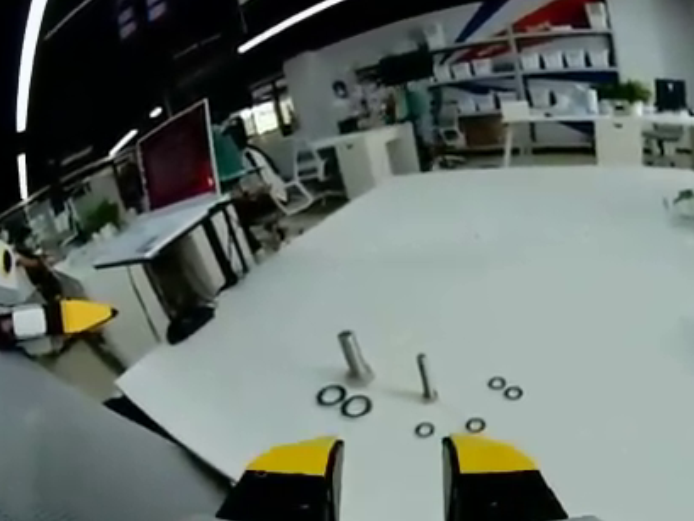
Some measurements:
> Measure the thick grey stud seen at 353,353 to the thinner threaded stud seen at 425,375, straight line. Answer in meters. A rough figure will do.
0.09 m
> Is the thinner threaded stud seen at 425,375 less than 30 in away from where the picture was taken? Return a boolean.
true
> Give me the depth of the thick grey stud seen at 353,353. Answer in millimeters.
383 mm
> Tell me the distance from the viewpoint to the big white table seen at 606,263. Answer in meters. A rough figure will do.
0.46 m
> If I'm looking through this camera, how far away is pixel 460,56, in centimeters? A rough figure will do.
511 cm
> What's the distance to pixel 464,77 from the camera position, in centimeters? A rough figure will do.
518 cm
